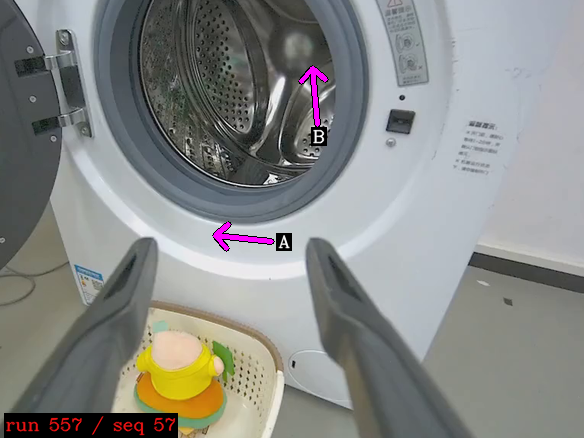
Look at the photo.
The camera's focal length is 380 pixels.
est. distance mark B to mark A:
41.3 cm.
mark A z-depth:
52.1 cm.
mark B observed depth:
74.6 cm.
